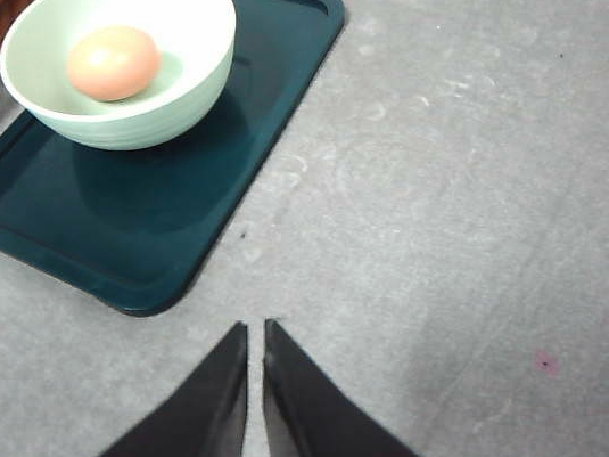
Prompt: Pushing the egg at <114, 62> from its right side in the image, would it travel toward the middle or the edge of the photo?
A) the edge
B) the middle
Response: A

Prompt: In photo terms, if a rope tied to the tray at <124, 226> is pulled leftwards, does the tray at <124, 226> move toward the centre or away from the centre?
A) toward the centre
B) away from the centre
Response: B

